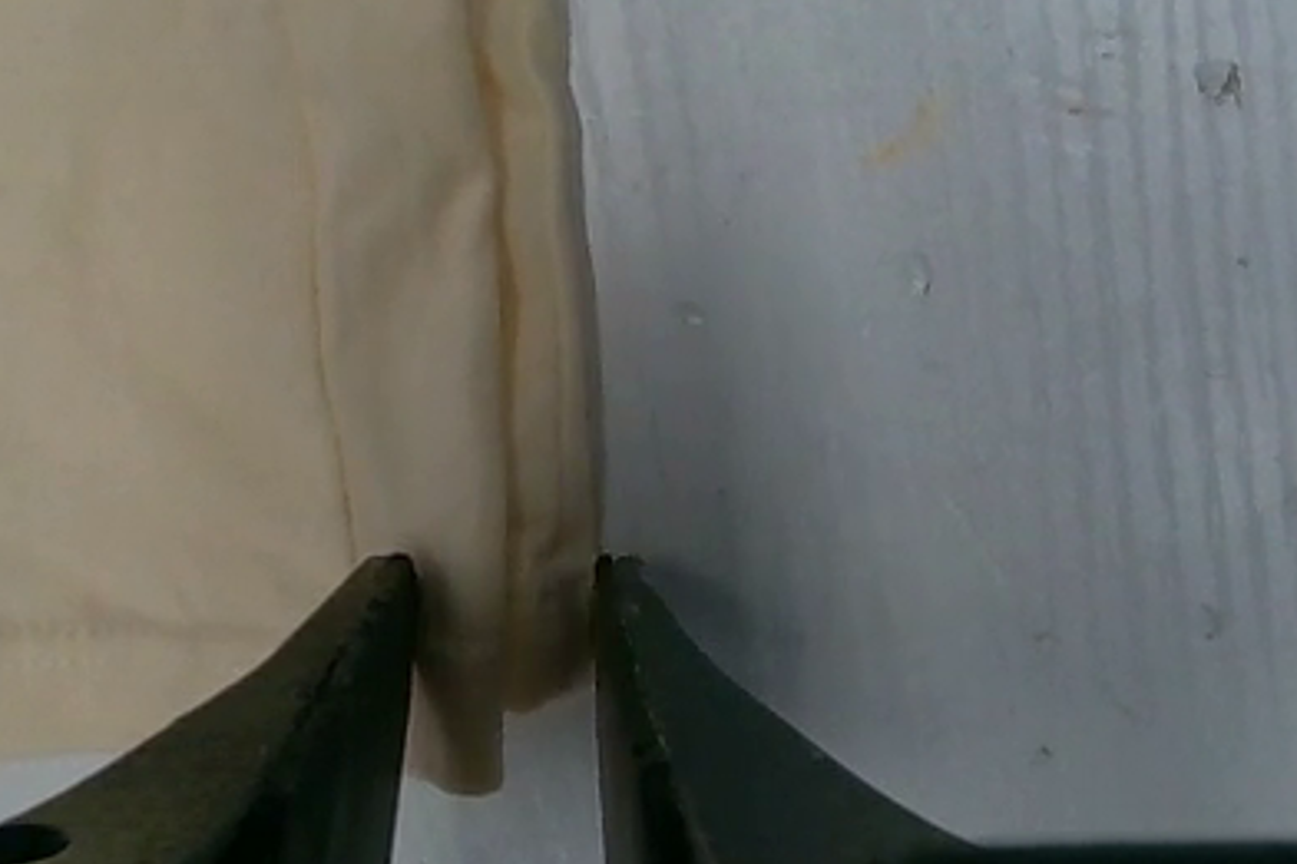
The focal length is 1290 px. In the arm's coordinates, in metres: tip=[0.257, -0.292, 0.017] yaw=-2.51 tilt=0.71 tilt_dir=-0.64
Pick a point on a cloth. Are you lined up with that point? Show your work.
Cloth: pixel (41, 240)
Spot straight below the gripper: (509, 578)
Error right in the image ≈ -0.058 m
Error up in the image ≈ 0.038 m
Image right, in the arm's axes = (cos(yaw), sin(yaw)) = (cos(-2.51), sin(-2.51)) = (-0.807, -0.590)
Image up, in the arm's axes = (-sin(yaw), cos(yaw)) = (0.590, -0.807)
Move = error right × image right + error up × image up = -0.058 × (-0.807, -0.590) + 0.038 × (0.590, -0.807) = (0.069, 0.004) m
Goal = tip + move = (0.257, -0.292) + (0.069, 0.004) = (0.326, -0.288) m
Distance to move = √(0.069² + 0.004²) = 0.069 m
Lined up (within 0.02 m)? 0.069 ≥ 0.02, so no
